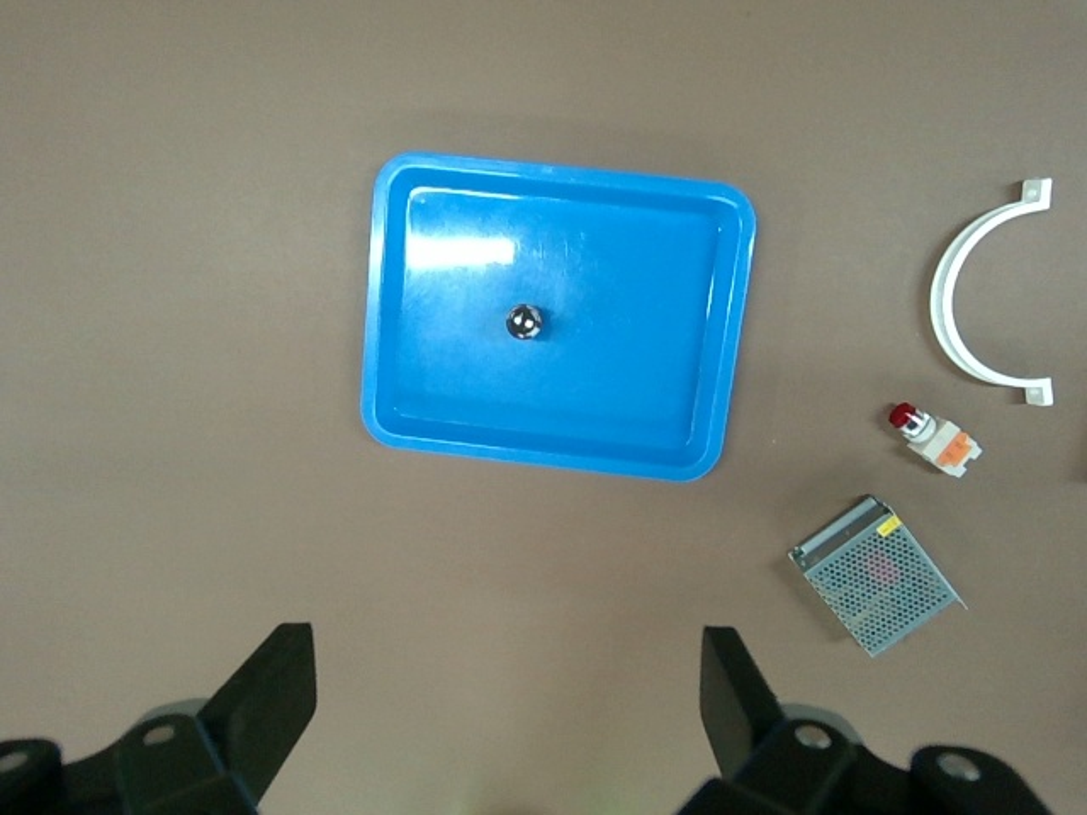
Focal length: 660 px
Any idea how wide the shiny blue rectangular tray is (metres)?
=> 0.334 metres
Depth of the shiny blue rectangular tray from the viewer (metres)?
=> 0.620 metres
